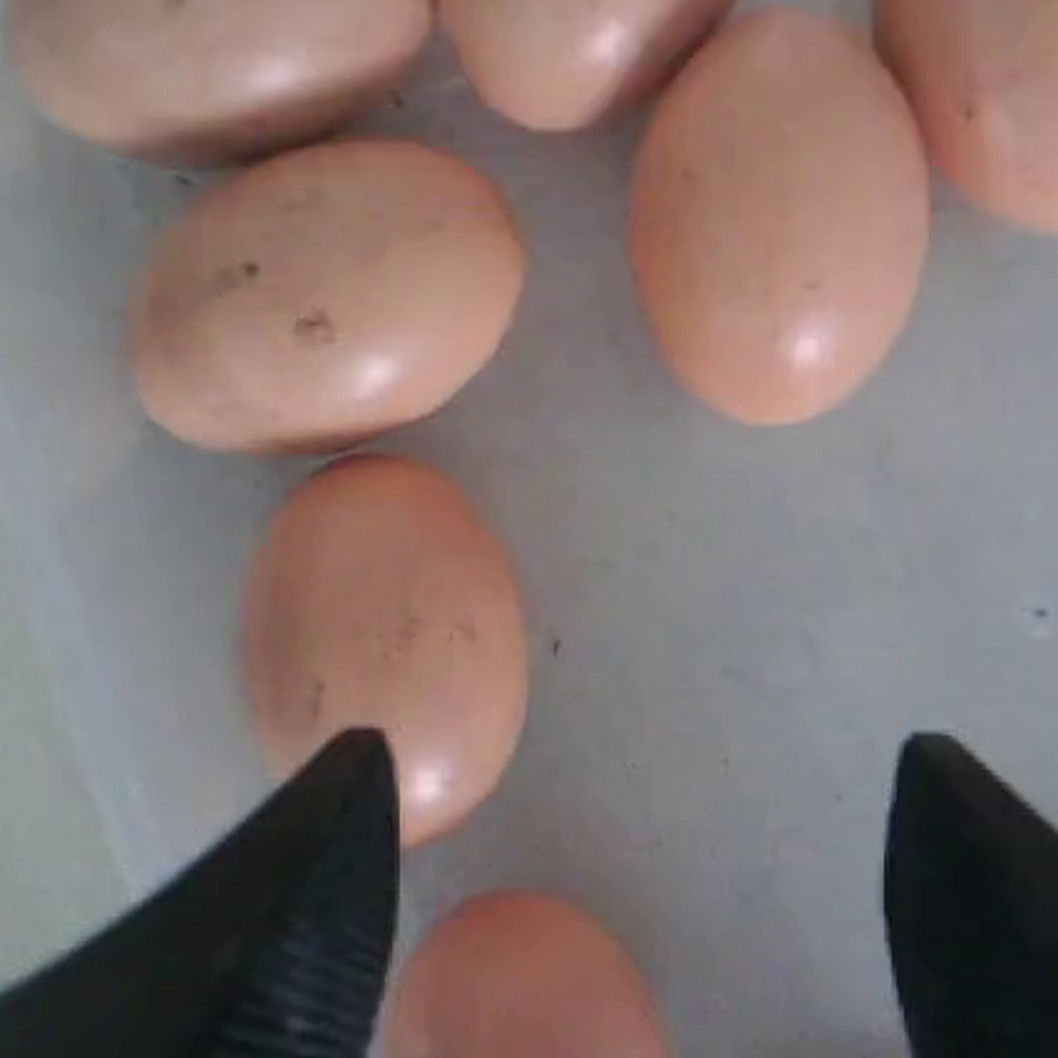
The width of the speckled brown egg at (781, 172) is 40 millimeters.
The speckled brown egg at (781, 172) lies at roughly 160 millimeters from the camera.
